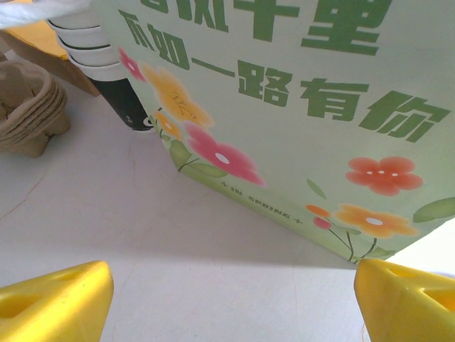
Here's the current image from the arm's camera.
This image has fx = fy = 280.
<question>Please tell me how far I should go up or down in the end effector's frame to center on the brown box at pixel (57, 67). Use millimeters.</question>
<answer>up 36</answer>
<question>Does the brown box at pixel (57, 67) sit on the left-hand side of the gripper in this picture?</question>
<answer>yes</answer>
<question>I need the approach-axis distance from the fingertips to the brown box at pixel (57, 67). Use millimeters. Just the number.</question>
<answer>319</answer>
